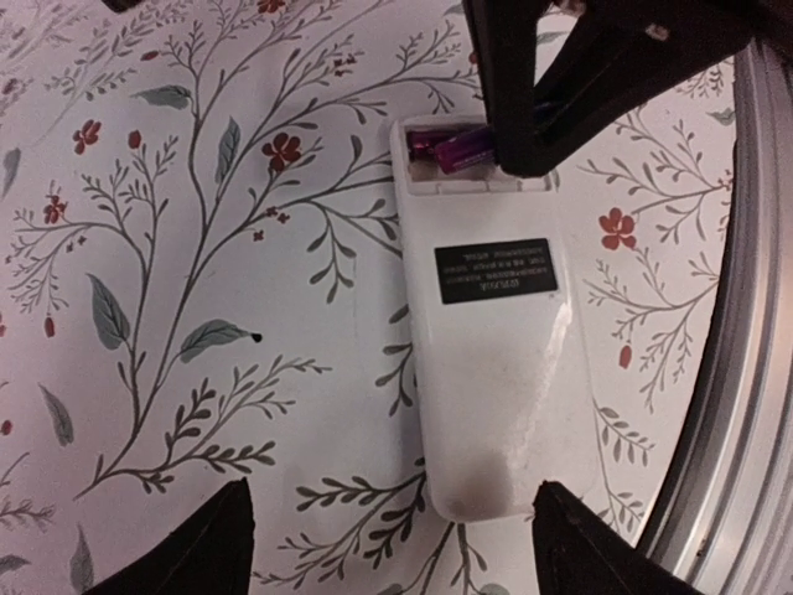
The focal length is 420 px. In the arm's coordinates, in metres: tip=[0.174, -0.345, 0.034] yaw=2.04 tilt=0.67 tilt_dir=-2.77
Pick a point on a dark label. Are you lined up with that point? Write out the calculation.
Dark label: pixel (480, 272)
Going straight down, the gripper lands at: (386, 478)
Offset right in the image ~ 0.026 m
Offset up in the image ~ 0.062 m
Image right, in the arm's axes = (cos(yaw), sin(yaw)) = (cos(2.04), sin(2.04)) = (-0.452, 0.892)
Image up, in the arm's axes = (-sin(yaw), cos(yaw)) = (-0.892, -0.452)
Move = offset right * image right + offset up * image up = 0.026 * (-0.452, 0.892) + 0.062 * (-0.892, -0.452) = (-0.067, -0.005) m
Goal = tip + move = (0.174, -0.345) + (-0.067, -0.005) = (0.107, -0.350) m
Distance to move = sqrt((-0.067)**2 + (-0.005)**2) = 0.067 m
Lined up (within 0.02 m)? 0.067 >= 0.02, so no
